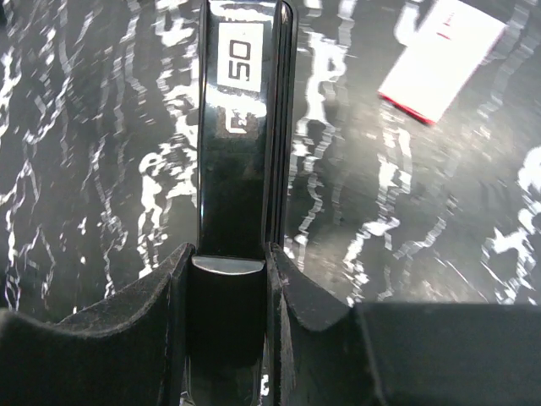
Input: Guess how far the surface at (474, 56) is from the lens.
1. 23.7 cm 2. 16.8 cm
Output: 1
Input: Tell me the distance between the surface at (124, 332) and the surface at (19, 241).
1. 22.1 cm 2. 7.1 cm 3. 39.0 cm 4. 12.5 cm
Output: 3
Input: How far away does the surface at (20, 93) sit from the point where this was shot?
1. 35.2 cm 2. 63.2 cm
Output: 1
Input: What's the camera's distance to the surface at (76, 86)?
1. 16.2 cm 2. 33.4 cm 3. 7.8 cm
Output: 2
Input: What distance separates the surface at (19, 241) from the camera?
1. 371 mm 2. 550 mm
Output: 1
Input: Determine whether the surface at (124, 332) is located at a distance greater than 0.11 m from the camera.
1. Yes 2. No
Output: 2
